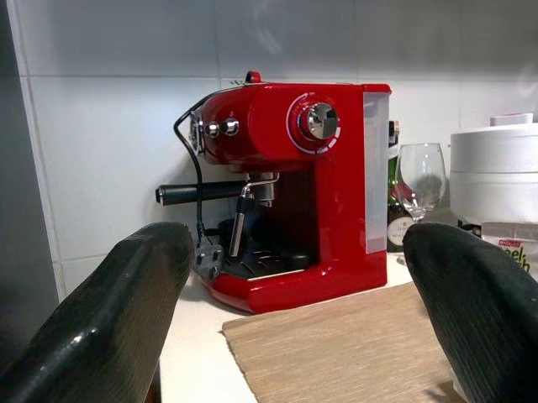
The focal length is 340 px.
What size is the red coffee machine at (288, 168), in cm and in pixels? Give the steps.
Physical size: about 26.7 cm
Edge pixels: (285, 307), (290, 83)
Size in pixels = sqrt((290 - 285)^2 + (307 - 83)^2) = 224 px
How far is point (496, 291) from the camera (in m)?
0.063
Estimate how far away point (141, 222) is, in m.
0.562
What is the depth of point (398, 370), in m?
0.291
